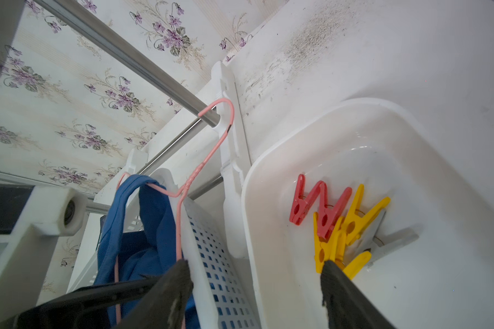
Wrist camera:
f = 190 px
Does the end effector need a leftward or rightward shift to align with the glossy yellow clothespin seen at column 355, row 224?
Right, no doubt.
Does the end effector need a leftward or rightward shift to align with the red clothespin seen at column 301, row 204?
Right, no doubt.
What distance along the pointing axis separates the jaws from the red clothespin seen at column 301, row 204?
Roughly 11.1cm ahead of the tips.
How much reach is still needed along the approach axis to get level with the glossy yellow clothespin seen at column 355, row 224?
7.5cm forward.
